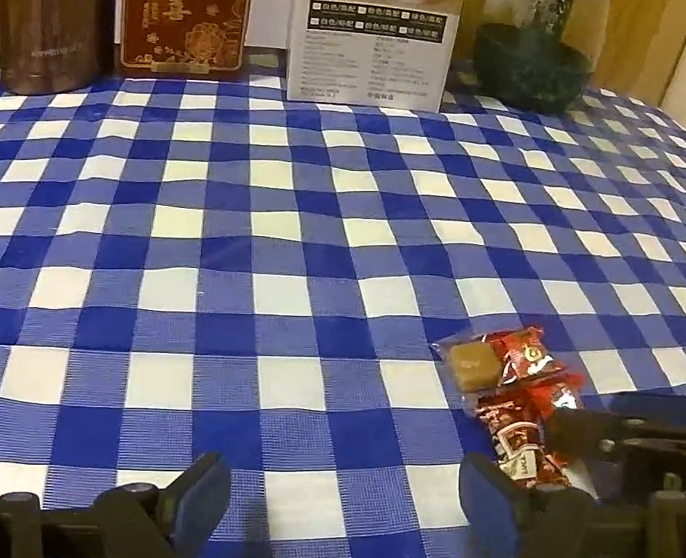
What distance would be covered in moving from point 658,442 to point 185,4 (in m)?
0.432

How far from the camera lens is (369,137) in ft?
1.319

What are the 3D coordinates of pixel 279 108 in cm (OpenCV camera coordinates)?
(-5.0, -13.5, 41.9)

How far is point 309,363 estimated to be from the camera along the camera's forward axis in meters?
0.234

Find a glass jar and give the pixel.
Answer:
[543, 37]

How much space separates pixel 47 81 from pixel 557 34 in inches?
17.76

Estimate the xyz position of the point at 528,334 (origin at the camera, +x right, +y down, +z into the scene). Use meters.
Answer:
(0.086, 0.025, 0.245)

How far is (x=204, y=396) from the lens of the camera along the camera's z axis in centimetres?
21.0

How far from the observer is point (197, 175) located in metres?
0.329

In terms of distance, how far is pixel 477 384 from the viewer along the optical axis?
23.3 centimetres

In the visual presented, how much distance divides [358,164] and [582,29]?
288 millimetres

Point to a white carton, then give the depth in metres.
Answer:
(384, 4), 0.390 metres

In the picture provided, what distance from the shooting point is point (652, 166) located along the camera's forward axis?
479 millimetres

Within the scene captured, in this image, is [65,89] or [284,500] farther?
[65,89]

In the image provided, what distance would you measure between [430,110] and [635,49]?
36.5 centimetres

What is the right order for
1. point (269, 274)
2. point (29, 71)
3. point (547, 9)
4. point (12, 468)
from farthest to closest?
point (547, 9) > point (29, 71) > point (269, 274) > point (12, 468)

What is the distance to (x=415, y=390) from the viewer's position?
232 mm

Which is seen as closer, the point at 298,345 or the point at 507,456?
the point at 507,456

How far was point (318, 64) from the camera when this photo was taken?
16.57 inches
